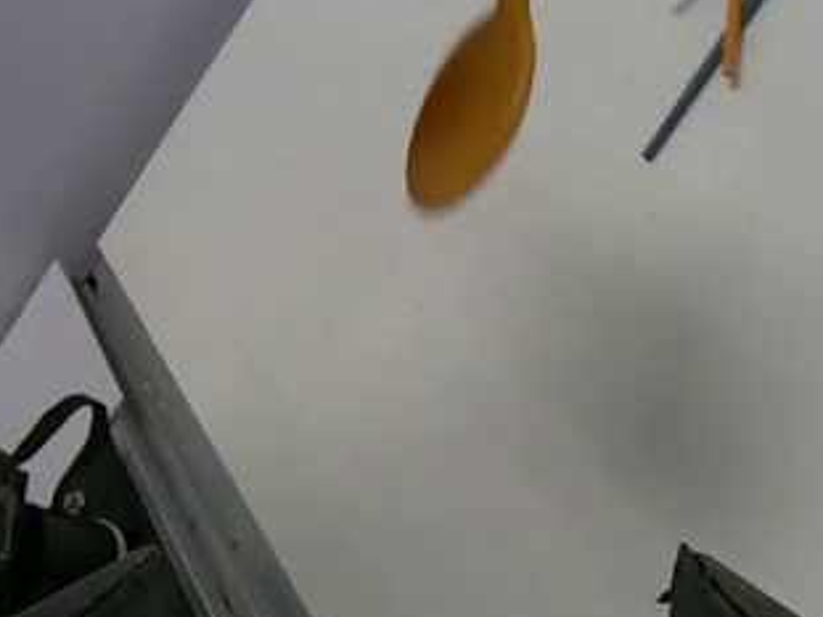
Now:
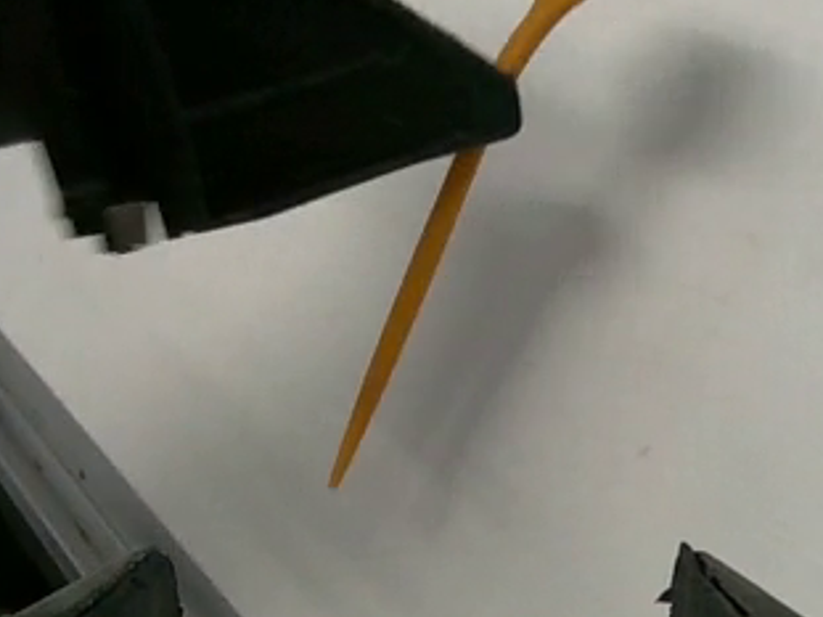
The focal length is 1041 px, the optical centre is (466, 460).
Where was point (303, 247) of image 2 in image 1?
[495, 407]
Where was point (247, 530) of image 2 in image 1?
out of view
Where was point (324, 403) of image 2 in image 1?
[490, 557]
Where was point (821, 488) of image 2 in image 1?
out of view
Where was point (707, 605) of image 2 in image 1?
on the gripper
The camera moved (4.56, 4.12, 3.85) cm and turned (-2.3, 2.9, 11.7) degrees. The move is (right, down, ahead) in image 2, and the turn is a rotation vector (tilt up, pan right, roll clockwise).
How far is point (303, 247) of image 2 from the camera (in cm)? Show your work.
In image 1: (495, 407)
Lens distortion: small
With the camera's turn undone = (495, 407) rotated by (2.3, -2.9, -11.7) degrees = (427, 366)
Parallax in x = 427 - 303 = 124 px
Pixels from centre = 427 - 466 = -39 px
Depth = (focal length · move right - pixels from centre · move ahead) / parallax = (1041 · 4.56 - (-39) · 3.85) / 124 = (4746.96 - (-150.15)) / 124 = 4897.11 / 124 = 39.5 cm
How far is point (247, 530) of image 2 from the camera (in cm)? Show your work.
In image 1: out of view, so can't triangulate
Depth by eye ≈ 38.9 cm
